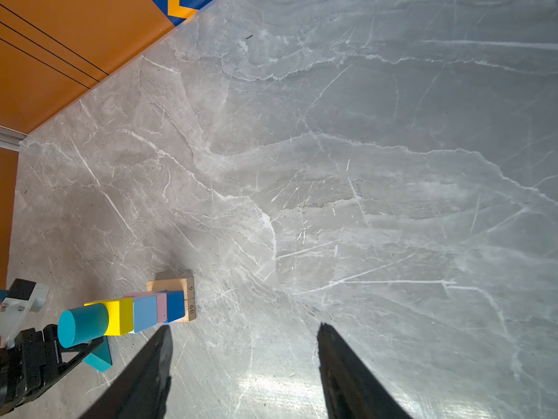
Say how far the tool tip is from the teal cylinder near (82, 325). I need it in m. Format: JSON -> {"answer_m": 0.194}
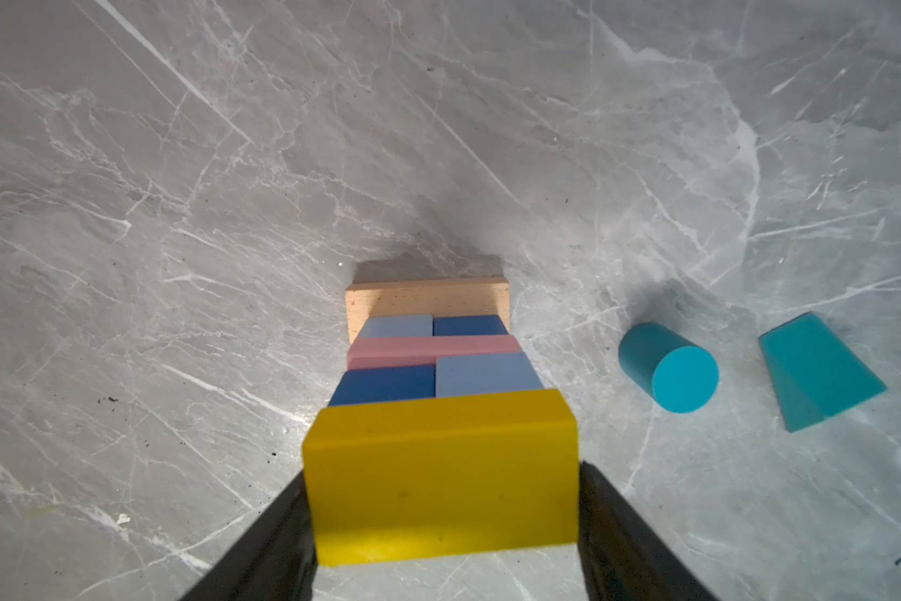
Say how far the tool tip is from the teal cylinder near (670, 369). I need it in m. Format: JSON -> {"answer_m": 0.117}
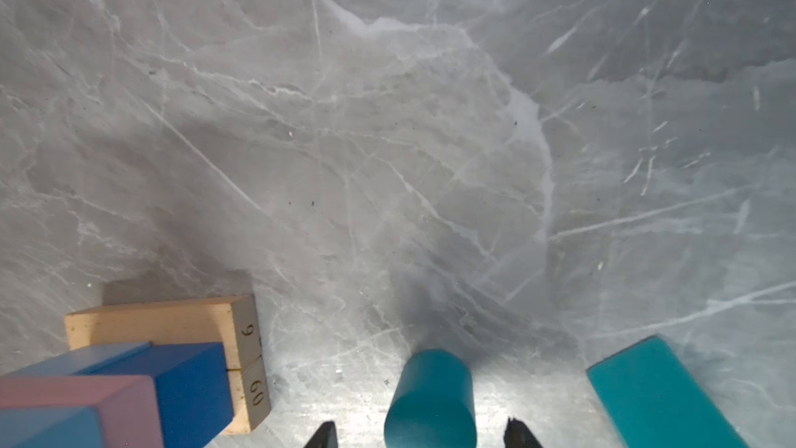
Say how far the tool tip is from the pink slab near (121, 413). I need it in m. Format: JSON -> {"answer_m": 0.080}
